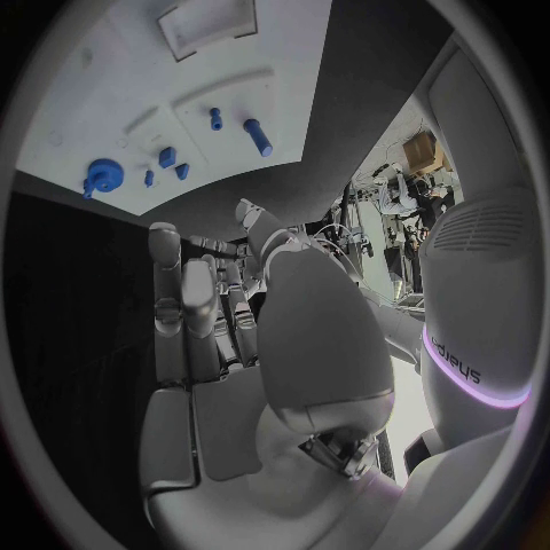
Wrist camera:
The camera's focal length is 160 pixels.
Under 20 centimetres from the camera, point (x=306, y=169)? No.
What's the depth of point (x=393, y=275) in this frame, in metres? 2.369 metres.
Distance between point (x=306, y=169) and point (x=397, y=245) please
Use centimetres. 303.7 centimetres.
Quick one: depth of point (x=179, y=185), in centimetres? 23.8 centimetres.
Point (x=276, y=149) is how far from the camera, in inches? 8.8 inches.
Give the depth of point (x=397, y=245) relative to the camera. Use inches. 90.8 inches.
